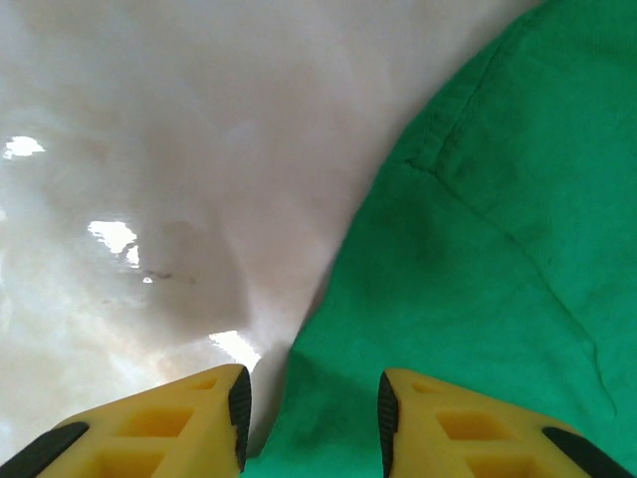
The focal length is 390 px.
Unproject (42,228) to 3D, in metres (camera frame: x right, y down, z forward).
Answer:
(-0.062, -0.003, 0.089)

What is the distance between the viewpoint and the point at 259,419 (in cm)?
11.9

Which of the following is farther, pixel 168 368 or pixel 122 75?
pixel 168 368

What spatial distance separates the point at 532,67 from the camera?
94 millimetres

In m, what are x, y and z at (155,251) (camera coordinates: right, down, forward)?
(-0.038, 0.002, 0.096)

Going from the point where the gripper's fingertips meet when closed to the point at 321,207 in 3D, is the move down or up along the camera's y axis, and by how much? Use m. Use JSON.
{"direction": "up", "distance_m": 0.043}

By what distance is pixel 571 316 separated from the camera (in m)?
0.127

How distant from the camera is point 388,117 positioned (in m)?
0.095

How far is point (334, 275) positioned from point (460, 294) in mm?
38

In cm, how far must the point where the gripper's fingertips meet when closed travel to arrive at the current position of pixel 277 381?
2.5

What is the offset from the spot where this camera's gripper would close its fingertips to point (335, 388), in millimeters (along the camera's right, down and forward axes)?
(7, 11, 26)

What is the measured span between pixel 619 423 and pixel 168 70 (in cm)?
19.6

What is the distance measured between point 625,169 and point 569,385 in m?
0.076

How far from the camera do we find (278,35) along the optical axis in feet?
0.276

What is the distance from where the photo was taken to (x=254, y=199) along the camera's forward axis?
0.314 feet

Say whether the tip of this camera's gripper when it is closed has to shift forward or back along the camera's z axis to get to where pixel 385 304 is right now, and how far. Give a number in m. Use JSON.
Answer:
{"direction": "forward", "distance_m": 0.018}

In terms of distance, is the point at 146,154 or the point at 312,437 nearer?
the point at 146,154

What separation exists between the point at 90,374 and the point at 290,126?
0.084 meters

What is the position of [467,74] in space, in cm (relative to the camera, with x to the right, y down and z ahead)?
(3.8, -4.1, 9.4)

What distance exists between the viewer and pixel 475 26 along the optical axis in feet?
0.298

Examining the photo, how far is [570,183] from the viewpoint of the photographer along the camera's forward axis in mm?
107

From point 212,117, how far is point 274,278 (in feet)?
0.140

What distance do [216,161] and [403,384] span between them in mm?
64

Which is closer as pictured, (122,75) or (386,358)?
(122,75)

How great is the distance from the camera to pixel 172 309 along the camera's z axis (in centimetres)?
10.2
